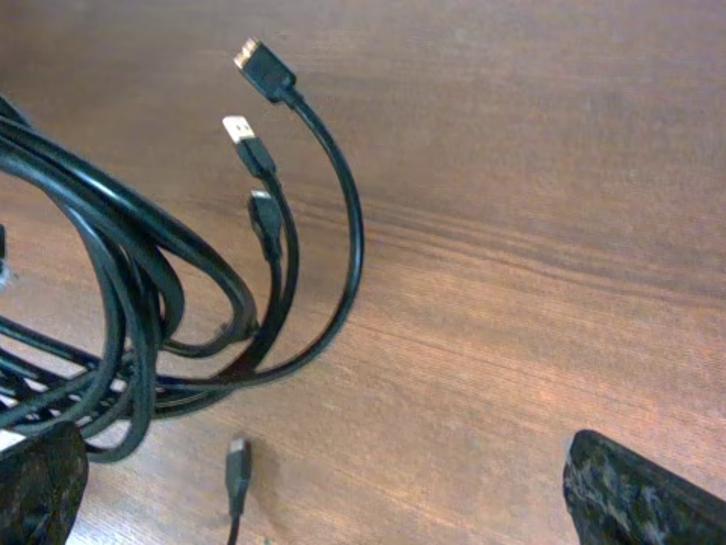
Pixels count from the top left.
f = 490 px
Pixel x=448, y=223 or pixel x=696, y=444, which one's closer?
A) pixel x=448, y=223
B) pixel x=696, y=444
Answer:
B) pixel x=696, y=444
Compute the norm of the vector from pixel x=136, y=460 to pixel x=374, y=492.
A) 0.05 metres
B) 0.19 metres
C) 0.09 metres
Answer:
B) 0.19 metres
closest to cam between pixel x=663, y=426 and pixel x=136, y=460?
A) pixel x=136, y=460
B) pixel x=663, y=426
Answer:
B) pixel x=663, y=426
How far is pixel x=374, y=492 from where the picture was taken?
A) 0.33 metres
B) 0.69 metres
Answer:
A) 0.33 metres
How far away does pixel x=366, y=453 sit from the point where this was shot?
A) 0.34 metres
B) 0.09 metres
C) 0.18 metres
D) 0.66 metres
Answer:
A) 0.34 metres
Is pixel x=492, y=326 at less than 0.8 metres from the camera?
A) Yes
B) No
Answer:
A) Yes
